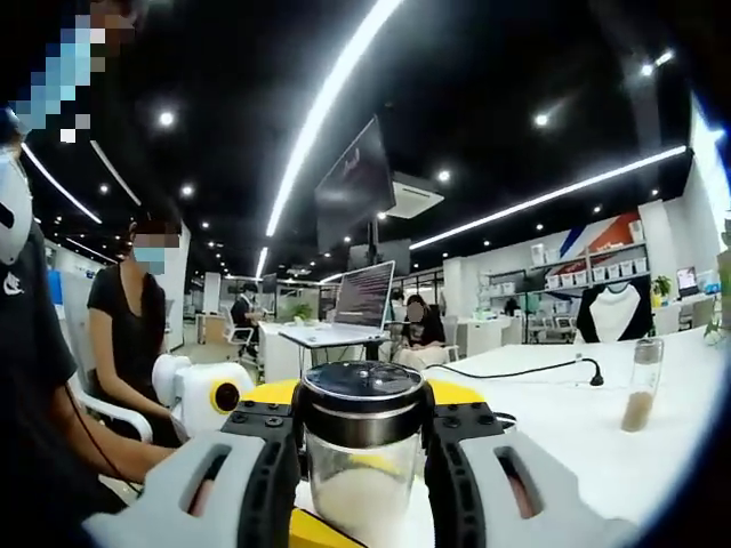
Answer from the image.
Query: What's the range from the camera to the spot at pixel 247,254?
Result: The camera's distance to the spot at pixel 247,254 comes out to 6.13 meters.
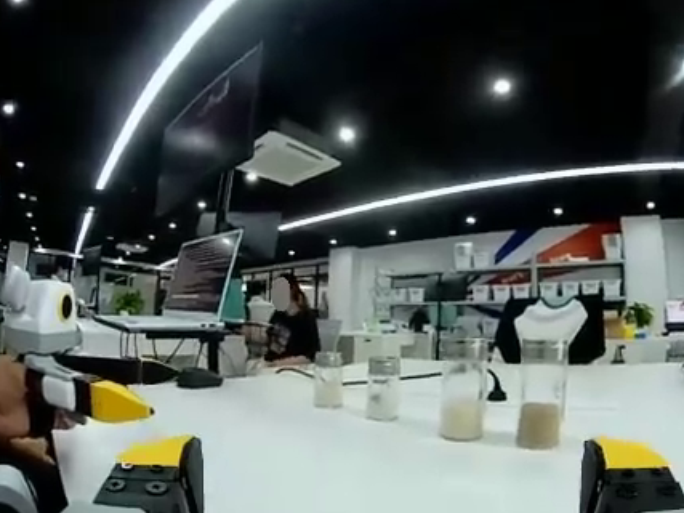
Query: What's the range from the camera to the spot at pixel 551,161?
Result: The camera's distance to the spot at pixel 551,161 comes out to 3.46 meters.
